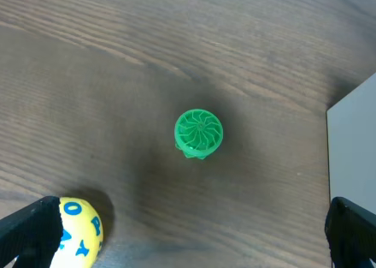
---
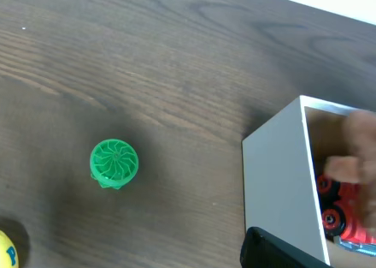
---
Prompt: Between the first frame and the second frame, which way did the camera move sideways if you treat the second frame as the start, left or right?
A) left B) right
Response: A

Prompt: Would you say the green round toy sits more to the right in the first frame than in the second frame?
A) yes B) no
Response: A

